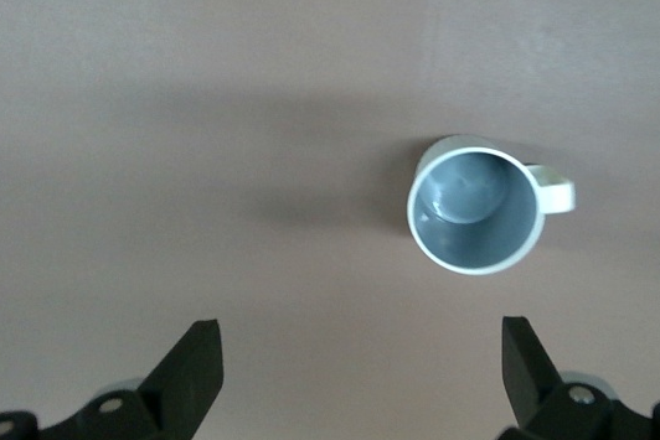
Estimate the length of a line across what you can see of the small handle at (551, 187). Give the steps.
Actual size ≈ 2.2 cm
Edge pixels: (538, 191), (571, 181)
Size in pixels = √((571 - 538)² + (191 - 181)²) = 34 px
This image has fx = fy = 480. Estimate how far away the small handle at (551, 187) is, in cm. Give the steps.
Distance = focal length · actual size / size in pixels = 480 · 2.2 / 34 = 31.1 cm
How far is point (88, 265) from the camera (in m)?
0.42
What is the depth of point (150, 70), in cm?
38.9
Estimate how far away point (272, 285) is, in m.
0.41
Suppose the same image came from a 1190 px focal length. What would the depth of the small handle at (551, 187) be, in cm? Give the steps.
Distance = focal length · actual size / size in pixels = 1190 · 2.2 / 34 = 77.0 cm
